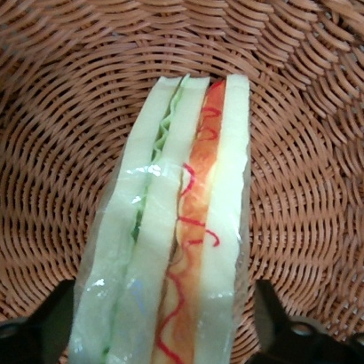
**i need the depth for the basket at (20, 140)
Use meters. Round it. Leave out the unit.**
0.20

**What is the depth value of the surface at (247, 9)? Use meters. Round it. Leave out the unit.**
0.16

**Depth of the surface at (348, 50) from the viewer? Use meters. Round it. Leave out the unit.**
0.15

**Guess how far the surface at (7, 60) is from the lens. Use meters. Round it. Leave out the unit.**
0.17

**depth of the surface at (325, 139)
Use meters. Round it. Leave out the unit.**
0.19

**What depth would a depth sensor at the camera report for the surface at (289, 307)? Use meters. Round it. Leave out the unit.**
0.21

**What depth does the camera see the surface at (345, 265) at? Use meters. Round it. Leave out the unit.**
0.20

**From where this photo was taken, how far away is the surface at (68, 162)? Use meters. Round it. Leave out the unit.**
0.21

